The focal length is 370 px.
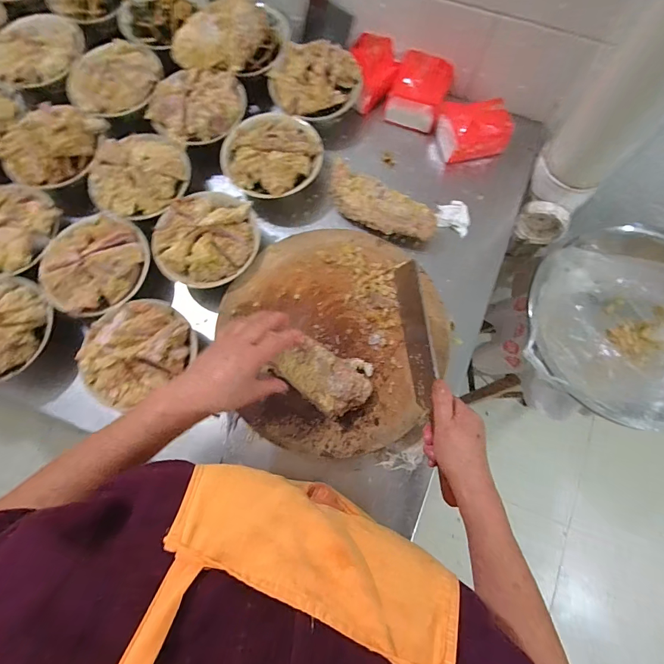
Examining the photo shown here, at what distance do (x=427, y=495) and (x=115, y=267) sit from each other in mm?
566

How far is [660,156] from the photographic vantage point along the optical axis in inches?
26.14

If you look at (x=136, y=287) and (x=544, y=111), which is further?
(x=544, y=111)

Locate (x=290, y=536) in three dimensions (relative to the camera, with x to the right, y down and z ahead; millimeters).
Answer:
(-27, 132, 236)

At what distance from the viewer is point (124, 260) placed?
56.2 centimetres

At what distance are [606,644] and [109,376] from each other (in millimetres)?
1903

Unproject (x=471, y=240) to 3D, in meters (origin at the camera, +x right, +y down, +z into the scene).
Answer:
(0.252, -0.165, 0.671)

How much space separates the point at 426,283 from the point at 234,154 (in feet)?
1.245

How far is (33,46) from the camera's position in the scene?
26.29 inches

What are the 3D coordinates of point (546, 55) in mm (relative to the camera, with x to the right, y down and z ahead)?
(351, -450, 612)

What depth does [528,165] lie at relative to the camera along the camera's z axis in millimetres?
674

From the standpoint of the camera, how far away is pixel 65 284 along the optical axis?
1.823 feet

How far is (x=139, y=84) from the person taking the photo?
65.5 centimetres

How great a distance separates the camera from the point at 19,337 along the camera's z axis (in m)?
0.530

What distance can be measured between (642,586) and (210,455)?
1.730 m

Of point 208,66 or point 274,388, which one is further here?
point 208,66

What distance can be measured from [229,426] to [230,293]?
200 millimetres

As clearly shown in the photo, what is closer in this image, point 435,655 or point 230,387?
point 435,655

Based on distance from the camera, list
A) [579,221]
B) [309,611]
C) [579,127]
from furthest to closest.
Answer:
[579,221], [579,127], [309,611]

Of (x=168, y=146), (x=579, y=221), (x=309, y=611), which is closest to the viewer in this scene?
(x=309, y=611)

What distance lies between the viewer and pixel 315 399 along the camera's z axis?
50.1cm

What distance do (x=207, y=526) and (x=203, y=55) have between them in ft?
2.479

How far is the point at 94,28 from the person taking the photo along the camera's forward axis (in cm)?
73.3
